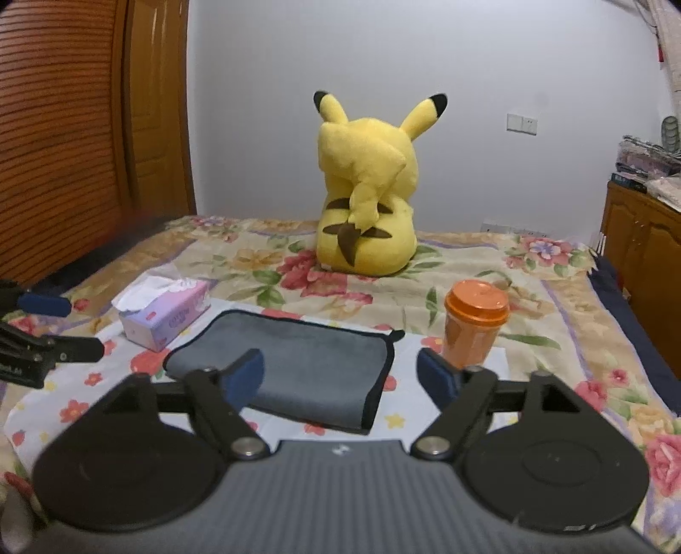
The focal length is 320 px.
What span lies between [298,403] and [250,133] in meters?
1.752

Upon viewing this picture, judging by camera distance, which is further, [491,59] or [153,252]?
[491,59]

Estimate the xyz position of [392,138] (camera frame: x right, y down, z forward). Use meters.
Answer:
(0.112, -0.319, 0.654)

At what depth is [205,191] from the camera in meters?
1.936

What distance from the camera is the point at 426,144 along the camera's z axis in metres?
1.498

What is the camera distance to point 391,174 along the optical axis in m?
0.625

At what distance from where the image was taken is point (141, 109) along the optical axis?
1323mm

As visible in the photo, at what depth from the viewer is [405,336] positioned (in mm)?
505

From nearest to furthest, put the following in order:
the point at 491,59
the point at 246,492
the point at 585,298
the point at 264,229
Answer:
the point at 246,492, the point at 585,298, the point at 264,229, the point at 491,59

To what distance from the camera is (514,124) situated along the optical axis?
131.4 centimetres

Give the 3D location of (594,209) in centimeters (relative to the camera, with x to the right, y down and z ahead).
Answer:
(145.0, -40.3, 134.9)

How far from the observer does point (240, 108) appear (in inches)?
63.91

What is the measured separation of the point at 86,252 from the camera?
2.401 ft

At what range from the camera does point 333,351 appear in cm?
45.6

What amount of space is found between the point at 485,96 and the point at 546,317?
4.236 feet

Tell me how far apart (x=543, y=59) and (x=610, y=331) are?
1473 millimetres

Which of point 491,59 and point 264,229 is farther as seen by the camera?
point 491,59

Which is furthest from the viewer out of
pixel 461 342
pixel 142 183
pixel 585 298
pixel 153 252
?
pixel 142 183

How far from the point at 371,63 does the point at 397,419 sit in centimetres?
164.7

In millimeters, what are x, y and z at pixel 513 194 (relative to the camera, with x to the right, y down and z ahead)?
(922, -460, 1485)

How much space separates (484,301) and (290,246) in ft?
2.143

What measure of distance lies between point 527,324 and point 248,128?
177.2 centimetres
